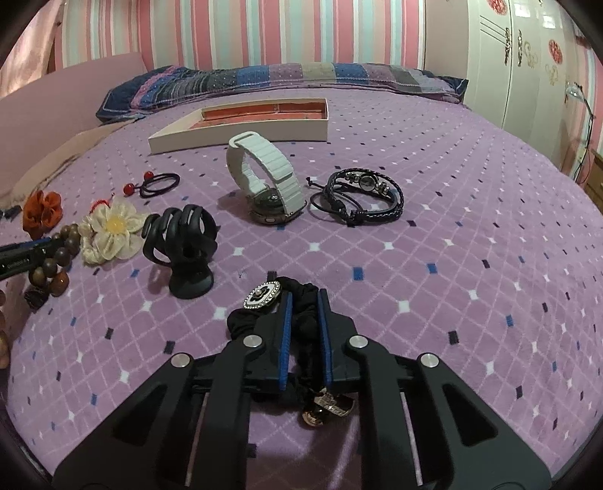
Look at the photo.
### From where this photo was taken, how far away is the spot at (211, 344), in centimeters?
Its depth is about 11.0 centimeters.

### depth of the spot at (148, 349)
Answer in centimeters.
Around 10.4 centimeters.

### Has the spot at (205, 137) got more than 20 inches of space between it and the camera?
No.

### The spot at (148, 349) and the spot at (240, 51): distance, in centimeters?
roughly 193.2 centimeters

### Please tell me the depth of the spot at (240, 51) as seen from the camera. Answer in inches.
Approximately 50.5 inches.

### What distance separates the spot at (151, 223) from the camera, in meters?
0.121 meters from the camera.

